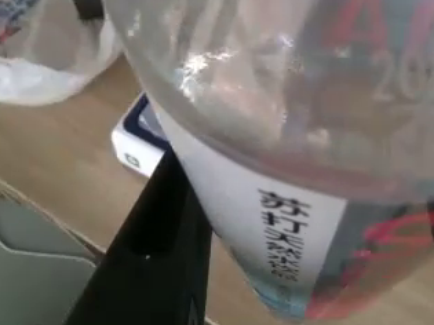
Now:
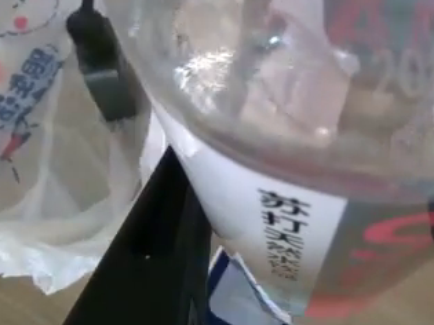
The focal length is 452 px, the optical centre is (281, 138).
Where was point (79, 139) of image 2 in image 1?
[57, 32]
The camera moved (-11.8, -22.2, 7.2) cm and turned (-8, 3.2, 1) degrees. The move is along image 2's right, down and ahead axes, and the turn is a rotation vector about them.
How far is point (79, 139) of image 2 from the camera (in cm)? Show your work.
Match in image 1: (57, 32)
Lens distortion: small
With the camera's turn undone = (57, 32) rotated by (8, -3.2, -1) degrees = (11, -37)
Parallax in y = -37 − 139 = -176 px
Pixels from centre = -37 − 138 = -175 px
Depth = (focal length × move down − pixels from centre × move ahead) / parallax = (452 × (-22.2) − (-175) × 7.2) / (-176) = (-10034.4 − (-1260)) / (-176) = -8774.4 / (-176) = 49.9 cm
